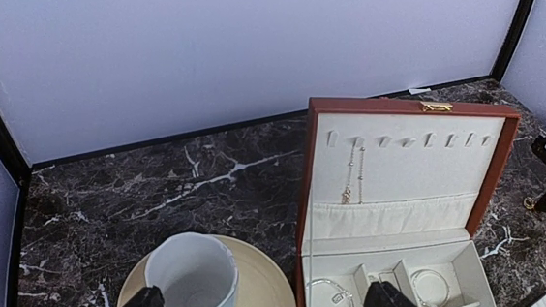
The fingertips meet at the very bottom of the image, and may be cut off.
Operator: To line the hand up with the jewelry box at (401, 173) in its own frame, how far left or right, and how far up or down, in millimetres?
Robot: right: 143 millimetres; down: 86 millimetres
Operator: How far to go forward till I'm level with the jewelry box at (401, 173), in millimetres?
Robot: 211 millimetres
